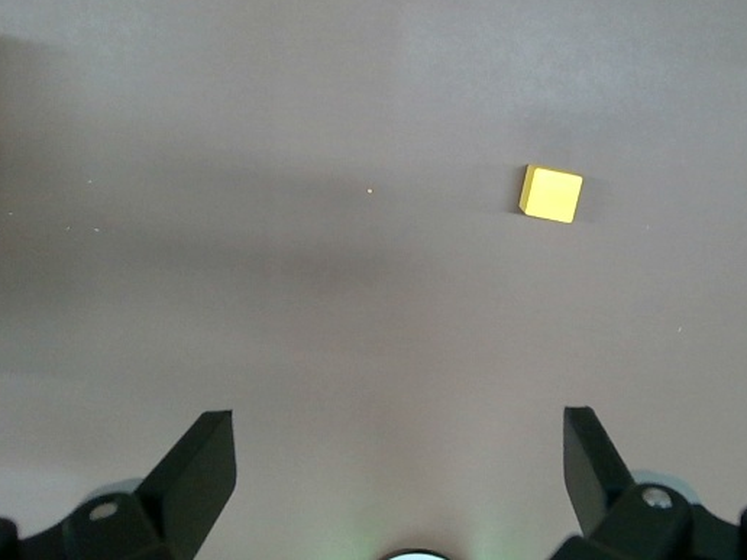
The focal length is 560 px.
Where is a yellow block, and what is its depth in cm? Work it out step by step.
Pixel: (550, 190)
Edges: (522, 188), (576, 199)
Size in pixels = sqrt((576 - 522)^2 + (199 - 188)^2) = 55 px
Actual size ≈ 5.6 cm
Distance = focal length * actual size / size in pixels = 560 * 5.6 / 55 = 57.0 cm
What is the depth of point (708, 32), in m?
0.583
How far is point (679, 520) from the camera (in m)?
0.098
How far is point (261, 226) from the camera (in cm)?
63.0
